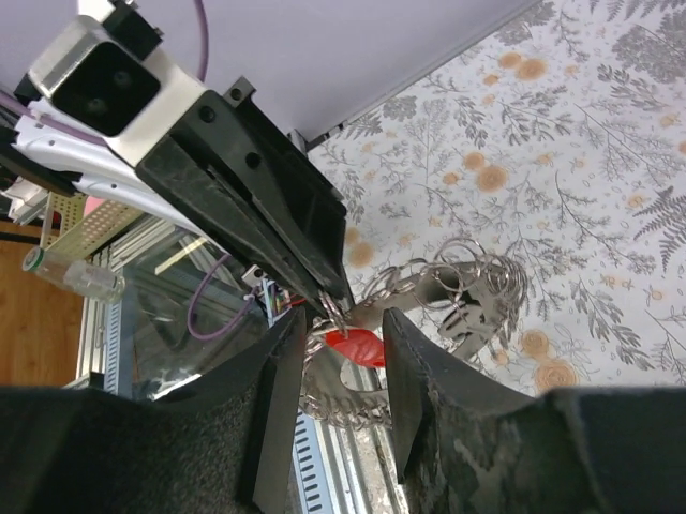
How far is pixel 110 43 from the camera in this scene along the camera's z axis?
178 mm

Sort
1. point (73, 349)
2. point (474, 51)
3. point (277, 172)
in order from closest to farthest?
point (277, 172) < point (474, 51) < point (73, 349)

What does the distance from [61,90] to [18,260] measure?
224.7 centimetres

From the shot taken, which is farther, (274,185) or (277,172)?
(277,172)

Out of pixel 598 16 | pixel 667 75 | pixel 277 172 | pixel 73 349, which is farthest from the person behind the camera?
pixel 73 349

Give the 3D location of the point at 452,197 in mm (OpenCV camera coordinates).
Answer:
(142, -86, 563)

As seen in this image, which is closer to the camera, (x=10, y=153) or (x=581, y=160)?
(x=10, y=153)

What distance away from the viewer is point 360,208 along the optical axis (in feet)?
2.074

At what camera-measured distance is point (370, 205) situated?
62.7cm

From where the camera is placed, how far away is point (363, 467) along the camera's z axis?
1.559 feet

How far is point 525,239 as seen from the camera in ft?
1.612

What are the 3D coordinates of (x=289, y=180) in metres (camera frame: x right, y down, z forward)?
(-0.031, -0.044, 0.228)

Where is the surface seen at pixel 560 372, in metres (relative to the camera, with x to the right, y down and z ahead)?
(0.215, 0.111, 0.420)

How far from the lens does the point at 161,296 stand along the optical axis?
2.598 ft

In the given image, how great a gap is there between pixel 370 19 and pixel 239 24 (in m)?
0.201

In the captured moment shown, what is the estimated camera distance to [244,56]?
2.136ft

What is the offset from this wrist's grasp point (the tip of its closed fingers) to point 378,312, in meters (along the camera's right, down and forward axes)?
(0.015, 0.003, 0.033)

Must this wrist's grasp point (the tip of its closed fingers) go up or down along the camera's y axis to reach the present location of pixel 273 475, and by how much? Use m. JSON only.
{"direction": "down", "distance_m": 0.024}

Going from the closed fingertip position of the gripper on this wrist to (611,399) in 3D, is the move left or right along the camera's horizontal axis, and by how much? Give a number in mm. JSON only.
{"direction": "right", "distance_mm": 22}

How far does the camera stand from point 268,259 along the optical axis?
19.2 cm

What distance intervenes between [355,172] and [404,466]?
605 mm

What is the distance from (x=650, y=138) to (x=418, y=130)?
29.6 centimetres

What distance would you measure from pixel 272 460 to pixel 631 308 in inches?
17.47

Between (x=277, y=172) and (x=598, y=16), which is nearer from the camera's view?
(x=277, y=172)

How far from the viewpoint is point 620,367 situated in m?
0.396

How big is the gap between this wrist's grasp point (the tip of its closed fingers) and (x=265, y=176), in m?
0.087

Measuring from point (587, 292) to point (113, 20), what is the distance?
45.8 centimetres
